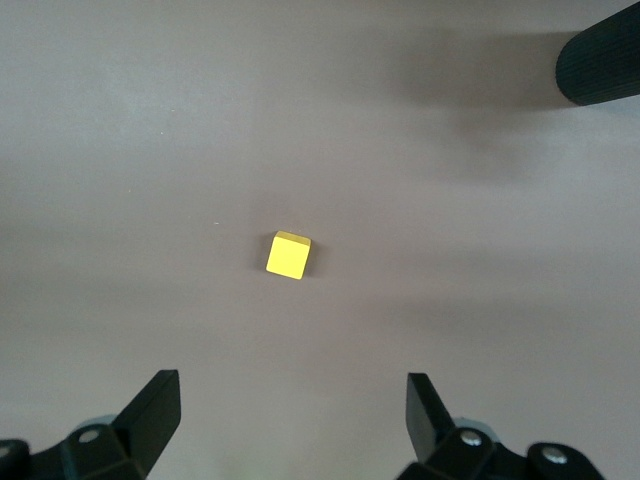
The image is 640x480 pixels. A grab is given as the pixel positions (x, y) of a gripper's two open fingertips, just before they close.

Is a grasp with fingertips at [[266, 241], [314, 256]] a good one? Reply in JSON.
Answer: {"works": true}

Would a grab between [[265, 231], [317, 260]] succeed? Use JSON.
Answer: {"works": true}

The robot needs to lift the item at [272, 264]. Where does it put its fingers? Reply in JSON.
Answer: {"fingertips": [[266, 246], [313, 259]]}

